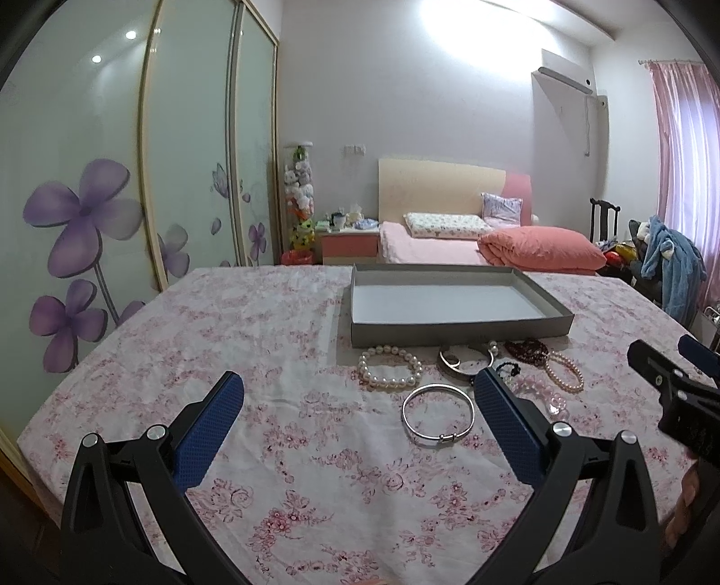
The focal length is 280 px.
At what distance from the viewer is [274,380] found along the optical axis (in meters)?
0.27

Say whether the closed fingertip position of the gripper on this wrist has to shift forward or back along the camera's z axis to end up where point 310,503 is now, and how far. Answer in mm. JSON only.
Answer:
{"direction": "forward", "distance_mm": 21}

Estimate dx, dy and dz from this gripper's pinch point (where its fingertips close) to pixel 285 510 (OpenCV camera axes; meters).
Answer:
(-0.051, 0.117, 0.013)

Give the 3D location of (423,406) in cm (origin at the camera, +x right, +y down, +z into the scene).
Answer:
(6.0, 10.7, 24.0)

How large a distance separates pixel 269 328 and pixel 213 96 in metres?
1.44

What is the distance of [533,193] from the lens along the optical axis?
2.23 metres

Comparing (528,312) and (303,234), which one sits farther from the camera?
(303,234)

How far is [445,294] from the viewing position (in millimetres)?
459

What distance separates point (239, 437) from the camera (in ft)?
0.66

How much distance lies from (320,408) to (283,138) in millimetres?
2430

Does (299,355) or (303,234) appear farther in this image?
(303,234)

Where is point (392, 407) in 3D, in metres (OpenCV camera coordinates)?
(0.031, 0.106, 0.241)

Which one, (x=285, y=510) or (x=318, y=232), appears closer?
(x=285, y=510)

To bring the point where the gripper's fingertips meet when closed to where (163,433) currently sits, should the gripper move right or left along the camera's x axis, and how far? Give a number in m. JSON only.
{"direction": "left", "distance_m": 0.058}

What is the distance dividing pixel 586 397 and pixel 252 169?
203.1cm

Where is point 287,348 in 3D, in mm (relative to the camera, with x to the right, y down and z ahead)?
(-86, 68, 325)

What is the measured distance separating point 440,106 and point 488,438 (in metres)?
2.56

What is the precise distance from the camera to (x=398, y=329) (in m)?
0.31

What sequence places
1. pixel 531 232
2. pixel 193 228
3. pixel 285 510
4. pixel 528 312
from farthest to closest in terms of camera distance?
pixel 531 232
pixel 193 228
pixel 528 312
pixel 285 510

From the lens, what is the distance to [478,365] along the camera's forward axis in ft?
0.95

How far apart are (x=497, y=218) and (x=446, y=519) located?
2.45m

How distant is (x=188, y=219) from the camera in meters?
1.06

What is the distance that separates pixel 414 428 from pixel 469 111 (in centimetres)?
264.2

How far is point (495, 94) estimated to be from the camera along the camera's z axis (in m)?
1.87

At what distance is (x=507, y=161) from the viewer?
2130mm

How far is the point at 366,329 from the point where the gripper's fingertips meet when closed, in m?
0.18

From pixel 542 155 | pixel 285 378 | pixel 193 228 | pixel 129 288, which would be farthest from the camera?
pixel 542 155
